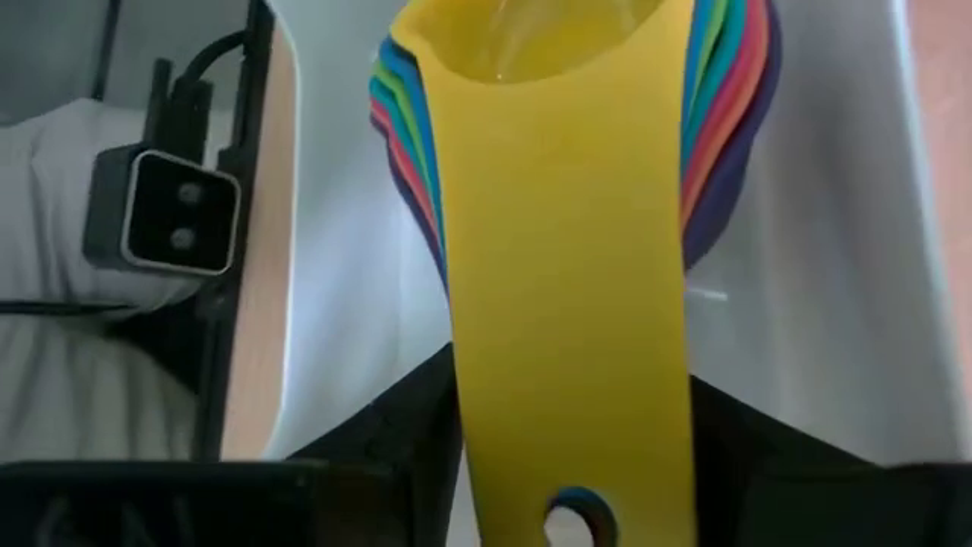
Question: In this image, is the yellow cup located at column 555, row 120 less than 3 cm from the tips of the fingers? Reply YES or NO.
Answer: NO

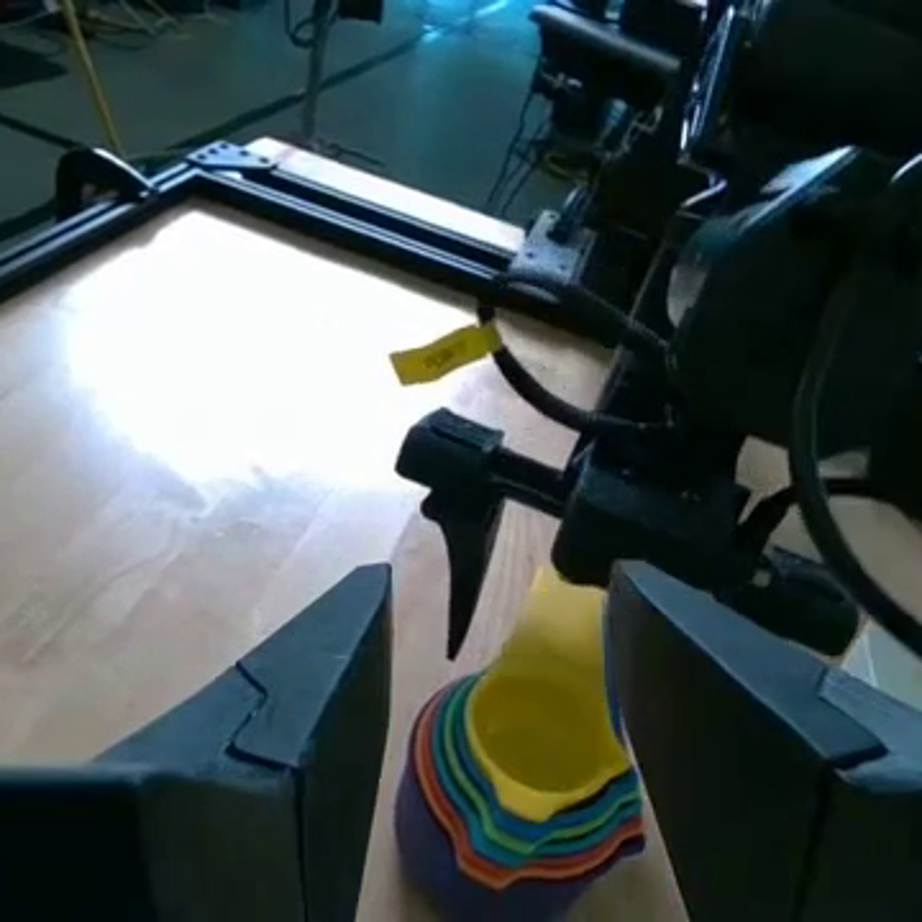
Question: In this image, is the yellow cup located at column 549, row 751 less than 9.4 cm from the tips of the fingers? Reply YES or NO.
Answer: NO

